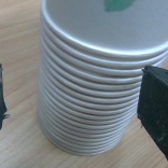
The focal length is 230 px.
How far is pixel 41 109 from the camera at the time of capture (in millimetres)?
165

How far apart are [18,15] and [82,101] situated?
19.2cm

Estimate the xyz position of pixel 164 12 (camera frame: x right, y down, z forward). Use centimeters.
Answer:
(3.0, -2.8, 9.4)

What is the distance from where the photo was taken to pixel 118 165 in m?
0.17

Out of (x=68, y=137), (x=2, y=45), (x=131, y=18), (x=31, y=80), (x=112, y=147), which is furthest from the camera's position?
(x=2, y=45)

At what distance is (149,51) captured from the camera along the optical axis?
105mm

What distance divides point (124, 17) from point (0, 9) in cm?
23.4

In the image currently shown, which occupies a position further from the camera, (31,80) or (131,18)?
(31,80)

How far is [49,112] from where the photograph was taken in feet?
0.50

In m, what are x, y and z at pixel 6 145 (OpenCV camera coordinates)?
(-0.057, 0.046, 0.167)

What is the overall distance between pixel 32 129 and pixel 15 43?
10.6 centimetres

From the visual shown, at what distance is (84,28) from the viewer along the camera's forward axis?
98 millimetres

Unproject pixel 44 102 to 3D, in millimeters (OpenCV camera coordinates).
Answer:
(-26, 12, 153)

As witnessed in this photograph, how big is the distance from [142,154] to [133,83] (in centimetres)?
9.6

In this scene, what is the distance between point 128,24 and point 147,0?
1.1 cm

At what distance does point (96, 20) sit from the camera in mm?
94

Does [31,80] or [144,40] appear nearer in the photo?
[144,40]

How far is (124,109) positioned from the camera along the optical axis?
0.452 feet

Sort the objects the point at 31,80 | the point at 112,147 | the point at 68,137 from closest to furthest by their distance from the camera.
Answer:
the point at 68,137, the point at 112,147, the point at 31,80

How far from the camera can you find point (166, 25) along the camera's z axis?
3.94 inches

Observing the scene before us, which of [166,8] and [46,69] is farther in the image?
[46,69]

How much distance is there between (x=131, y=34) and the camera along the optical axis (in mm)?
97
